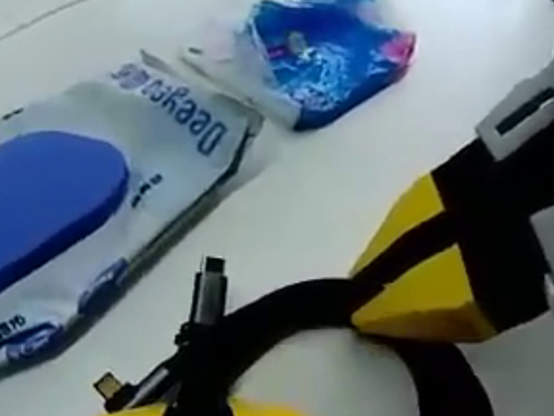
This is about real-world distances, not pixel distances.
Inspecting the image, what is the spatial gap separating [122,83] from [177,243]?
0.320 feet

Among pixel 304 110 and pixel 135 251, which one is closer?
pixel 135 251

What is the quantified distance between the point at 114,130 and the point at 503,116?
168 mm

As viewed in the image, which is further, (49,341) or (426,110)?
(426,110)

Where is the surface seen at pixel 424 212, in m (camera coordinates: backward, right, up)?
(-0.129, 0.049, -0.001)

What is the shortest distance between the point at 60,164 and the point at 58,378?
0.095 m

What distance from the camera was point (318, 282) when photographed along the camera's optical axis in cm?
14.7

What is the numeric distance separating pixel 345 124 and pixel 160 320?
140 millimetres

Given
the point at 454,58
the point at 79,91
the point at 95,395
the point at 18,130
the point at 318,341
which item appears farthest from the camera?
the point at 454,58

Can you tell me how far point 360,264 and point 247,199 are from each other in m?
0.060

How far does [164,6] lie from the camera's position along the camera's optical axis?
294 millimetres

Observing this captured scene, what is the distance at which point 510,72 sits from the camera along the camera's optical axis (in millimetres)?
295

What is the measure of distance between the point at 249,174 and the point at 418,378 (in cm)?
11.3

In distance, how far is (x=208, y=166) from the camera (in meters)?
0.171

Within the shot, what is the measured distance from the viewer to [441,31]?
31.7 cm

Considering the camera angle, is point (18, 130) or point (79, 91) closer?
point (18, 130)

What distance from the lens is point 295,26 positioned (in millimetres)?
232

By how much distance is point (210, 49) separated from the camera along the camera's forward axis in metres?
0.247

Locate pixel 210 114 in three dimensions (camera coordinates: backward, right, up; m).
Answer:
(-0.178, -0.029, 0.042)

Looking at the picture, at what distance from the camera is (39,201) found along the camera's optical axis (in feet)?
0.492

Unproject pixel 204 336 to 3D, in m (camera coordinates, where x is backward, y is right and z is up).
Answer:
(-0.126, -0.022, -0.041)

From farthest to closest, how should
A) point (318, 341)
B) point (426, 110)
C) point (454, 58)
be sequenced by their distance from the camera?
point (454, 58), point (426, 110), point (318, 341)

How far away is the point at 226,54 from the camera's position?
0.787 ft
